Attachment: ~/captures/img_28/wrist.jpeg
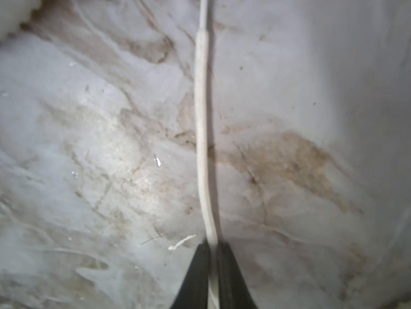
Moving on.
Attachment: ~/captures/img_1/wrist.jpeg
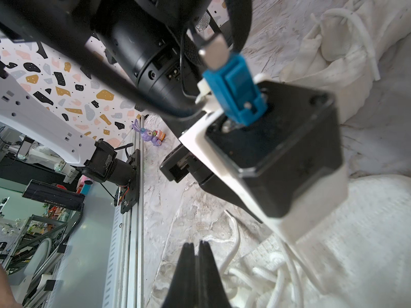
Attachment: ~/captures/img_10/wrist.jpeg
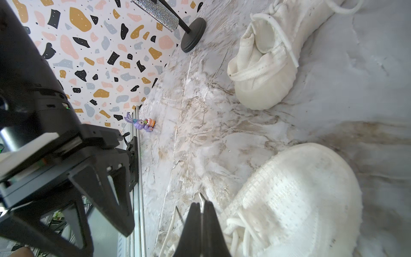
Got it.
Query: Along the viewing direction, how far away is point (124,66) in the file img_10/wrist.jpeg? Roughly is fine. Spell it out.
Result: Six hundred seventeen millimetres
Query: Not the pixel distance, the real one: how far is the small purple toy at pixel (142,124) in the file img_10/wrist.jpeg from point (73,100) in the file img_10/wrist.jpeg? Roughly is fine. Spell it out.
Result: Four hundred fourteen millimetres
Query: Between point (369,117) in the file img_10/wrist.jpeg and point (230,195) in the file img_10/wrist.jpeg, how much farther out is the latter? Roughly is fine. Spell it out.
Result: Seventy-one millimetres
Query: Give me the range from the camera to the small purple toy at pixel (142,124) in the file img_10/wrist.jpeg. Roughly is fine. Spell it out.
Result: Four hundred sixty-three millimetres
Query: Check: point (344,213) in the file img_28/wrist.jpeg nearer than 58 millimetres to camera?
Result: Nope
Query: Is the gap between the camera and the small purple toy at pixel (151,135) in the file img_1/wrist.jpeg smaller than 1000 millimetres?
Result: Yep
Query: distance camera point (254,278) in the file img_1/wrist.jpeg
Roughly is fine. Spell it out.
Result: One hundred thirty-two millimetres
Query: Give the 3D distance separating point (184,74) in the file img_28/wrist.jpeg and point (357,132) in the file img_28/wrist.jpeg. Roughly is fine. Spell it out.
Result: Eighty-two millimetres
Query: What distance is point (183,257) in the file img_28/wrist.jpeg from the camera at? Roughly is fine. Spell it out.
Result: Ninety-nine millimetres
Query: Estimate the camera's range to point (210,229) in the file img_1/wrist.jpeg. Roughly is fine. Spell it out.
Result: Two hundred forty-nine millimetres
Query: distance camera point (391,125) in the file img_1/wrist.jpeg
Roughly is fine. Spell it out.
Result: One hundred sixty-eight millimetres
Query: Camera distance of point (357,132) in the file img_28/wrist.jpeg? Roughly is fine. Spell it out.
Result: Seventy-five millimetres
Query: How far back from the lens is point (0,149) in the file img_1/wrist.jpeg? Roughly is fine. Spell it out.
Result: Seven hundred nineteen millimetres
